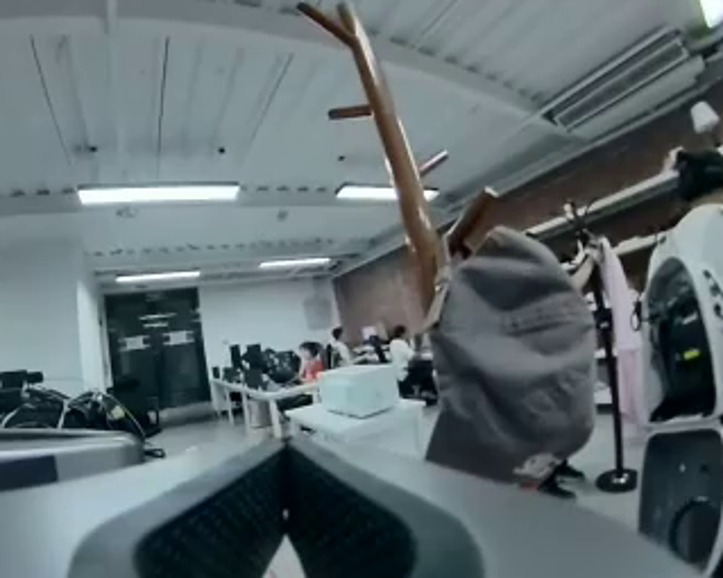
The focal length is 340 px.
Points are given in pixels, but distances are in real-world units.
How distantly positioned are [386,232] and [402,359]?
5.850 ft

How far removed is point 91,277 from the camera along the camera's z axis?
136.29 inches

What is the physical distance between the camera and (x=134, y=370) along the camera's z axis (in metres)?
3.950

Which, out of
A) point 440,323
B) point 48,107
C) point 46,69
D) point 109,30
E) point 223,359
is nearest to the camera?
point 440,323

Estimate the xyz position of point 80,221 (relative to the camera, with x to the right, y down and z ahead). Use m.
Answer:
(-2.793, -0.659, 2.662)

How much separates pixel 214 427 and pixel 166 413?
790mm

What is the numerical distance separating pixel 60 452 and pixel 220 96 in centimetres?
231.2

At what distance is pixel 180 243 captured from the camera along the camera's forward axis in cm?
392.6

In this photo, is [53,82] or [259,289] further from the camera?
[259,289]

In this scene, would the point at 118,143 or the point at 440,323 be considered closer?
the point at 440,323

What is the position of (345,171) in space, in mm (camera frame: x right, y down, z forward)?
(-140, -1212, 3410)

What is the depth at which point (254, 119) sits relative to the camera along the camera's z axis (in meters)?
2.199

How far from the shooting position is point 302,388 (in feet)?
10.801

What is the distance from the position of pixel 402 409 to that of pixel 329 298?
131.07 inches

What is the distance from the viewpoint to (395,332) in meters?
4.963

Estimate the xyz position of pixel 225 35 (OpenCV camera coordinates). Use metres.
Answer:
(-0.586, -1.183, 1.254)

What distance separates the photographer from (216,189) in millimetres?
2182

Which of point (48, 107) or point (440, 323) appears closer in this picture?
point (440, 323)

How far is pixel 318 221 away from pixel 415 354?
88.15 inches

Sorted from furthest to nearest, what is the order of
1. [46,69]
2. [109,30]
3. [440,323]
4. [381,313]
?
[381,313], [46,69], [109,30], [440,323]

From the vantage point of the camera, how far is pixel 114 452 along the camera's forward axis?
138 millimetres

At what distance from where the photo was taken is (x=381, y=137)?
38.2cm

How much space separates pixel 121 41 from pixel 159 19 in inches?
15.33
